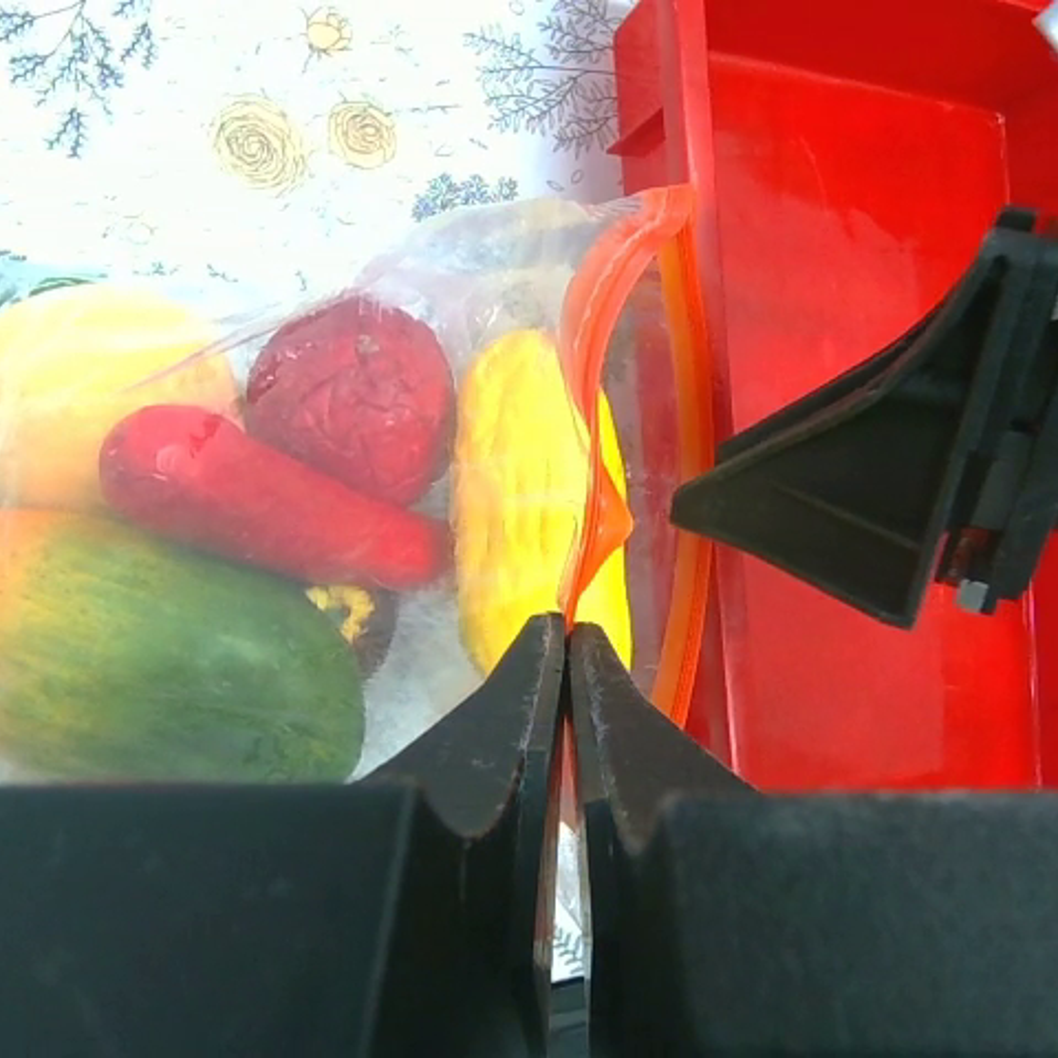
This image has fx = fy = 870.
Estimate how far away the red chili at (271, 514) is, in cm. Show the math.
Real span ≈ 3.1 cm
Opposite edges: (255, 565), (290, 458)
Span in the image = √((290 − 255)² + (565 − 458)²) = 113 px
Distance from the camera = focal length × real span / span in the image = 870 × 3.1 / 113 = 23.9 cm
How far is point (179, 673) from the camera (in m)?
0.23
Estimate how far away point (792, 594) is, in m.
0.42
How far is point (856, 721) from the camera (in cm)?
44.0
